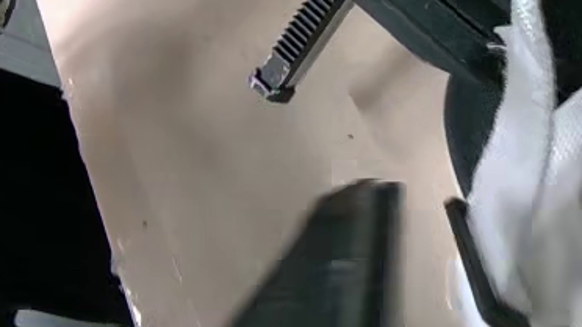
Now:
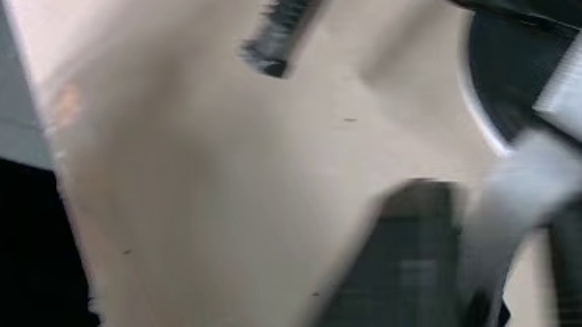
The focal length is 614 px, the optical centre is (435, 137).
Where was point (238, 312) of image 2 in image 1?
[241, 293]
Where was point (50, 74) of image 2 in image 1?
[69, 35]
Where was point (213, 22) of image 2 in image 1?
[223, 16]
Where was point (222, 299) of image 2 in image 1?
[228, 280]
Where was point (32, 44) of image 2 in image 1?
[45, 3]
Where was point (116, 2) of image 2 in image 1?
out of view
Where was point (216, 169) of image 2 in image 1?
[224, 161]
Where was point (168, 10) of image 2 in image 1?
out of view
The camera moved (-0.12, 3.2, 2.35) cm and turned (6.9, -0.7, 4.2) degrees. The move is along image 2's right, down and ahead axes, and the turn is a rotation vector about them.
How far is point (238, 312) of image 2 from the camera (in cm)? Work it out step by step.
In image 1: (241, 293)
Lens distortion: small
Without the rotation = (241, 293) rotated by (-6.9, 0.7, -4.2) degrees = (257, 388)
Shift in y = 388 − 312 = 76 px
Pixels from centre = 388 − 137 = 251 px
Depth = (focal length × move down − pixels from centre × move ahead) / shift = (614 × 3.2 − 251 × 2.35) / 76 = (1964.8 − 589.85) / 76 = 1374.95 / 76 = 18.1 cm
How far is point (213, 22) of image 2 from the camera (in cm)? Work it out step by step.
In image 1: (223, 16)
Lens distortion: small
Without the rotation = (223, 16) rotated by (-6.9, 0.7, -4.2) degrees = (229, 107)
Shift in y = 107 − 22 = 85 px
Pixels from centre = 107 − 137 = -30 px
Depth = (focal length × move down − pixels from centre × move ahead) / shift = (614 × 3.2 − (-30) × 2.35) / 85 = (1964.8 − (-70.5)) / 85 = 2035.3 / 85 = 23.9 cm
